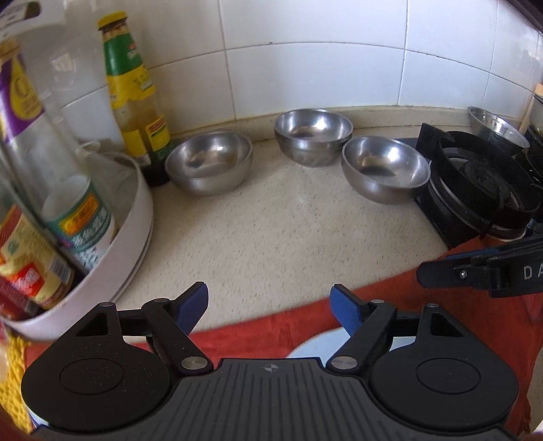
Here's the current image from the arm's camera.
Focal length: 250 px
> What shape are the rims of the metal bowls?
Round
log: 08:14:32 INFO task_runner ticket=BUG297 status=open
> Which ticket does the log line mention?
BUG297
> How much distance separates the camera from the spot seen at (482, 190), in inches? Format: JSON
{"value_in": 8.7}
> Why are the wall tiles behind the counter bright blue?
They aren't blue; they're white.
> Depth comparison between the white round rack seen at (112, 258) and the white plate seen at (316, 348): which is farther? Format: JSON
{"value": "white round rack"}
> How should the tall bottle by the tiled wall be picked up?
Grip it firmly around the body and keep it upright so it doesn't tip or spill.
